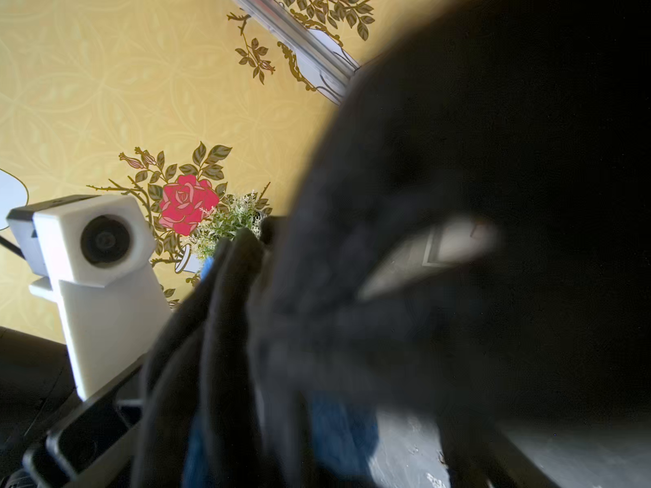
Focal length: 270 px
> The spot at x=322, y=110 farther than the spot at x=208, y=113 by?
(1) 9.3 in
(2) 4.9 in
(2) 4.9 in
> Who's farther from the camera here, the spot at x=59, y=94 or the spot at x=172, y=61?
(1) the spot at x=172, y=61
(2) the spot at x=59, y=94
(1) the spot at x=172, y=61
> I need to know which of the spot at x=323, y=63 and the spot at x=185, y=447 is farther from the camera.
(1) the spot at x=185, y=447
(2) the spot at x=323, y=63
(2) the spot at x=323, y=63
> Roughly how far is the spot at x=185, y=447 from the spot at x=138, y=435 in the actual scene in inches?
0.5 in
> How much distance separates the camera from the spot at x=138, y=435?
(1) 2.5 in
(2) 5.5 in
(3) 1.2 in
(1) 2.5 in
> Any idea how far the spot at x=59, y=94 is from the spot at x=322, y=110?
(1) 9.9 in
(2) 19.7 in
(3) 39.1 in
(2) 19.7 in
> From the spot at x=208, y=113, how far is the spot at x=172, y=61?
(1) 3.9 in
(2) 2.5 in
(1) 3.9 in
